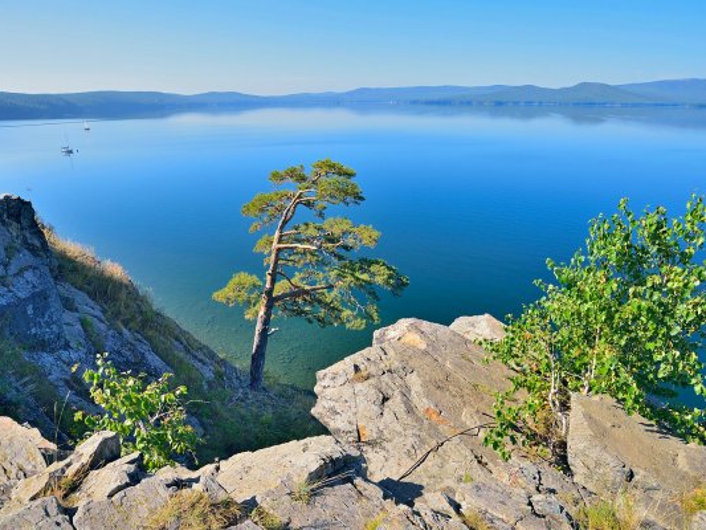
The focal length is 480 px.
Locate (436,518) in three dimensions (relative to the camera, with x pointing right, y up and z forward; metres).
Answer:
(1.33, -4.05, 7.70)

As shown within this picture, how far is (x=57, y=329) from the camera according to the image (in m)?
15.4

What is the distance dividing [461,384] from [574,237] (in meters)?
54.1

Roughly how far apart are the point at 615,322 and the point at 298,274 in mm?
16098

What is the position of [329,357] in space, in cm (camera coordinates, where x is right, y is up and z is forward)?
(-168, -647, 3376)

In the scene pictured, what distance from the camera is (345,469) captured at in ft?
30.1

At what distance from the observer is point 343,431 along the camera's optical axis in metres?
13.4

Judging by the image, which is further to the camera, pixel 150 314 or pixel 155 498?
pixel 150 314

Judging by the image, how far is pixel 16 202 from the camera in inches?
767

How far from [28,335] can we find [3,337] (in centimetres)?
83

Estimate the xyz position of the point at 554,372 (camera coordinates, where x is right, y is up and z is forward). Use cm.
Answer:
(480, -258, 1155)

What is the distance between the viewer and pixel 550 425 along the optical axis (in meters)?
12.0

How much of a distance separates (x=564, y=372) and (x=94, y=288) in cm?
2005

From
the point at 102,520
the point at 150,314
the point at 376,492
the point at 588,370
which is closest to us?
the point at 102,520

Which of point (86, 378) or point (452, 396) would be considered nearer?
point (86, 378)

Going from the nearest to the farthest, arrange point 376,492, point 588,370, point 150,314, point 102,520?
point 102,520
point 376,492
point 588,370
point 150,314

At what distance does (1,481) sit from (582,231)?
67566 millimetres

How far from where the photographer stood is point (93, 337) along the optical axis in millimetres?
17403

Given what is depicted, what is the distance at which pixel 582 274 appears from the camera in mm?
11412

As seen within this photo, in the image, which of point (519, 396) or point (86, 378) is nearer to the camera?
point (86, 378)

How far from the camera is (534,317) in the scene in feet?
40.8

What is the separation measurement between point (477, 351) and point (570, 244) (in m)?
48.2

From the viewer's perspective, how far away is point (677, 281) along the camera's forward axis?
9.92 metres
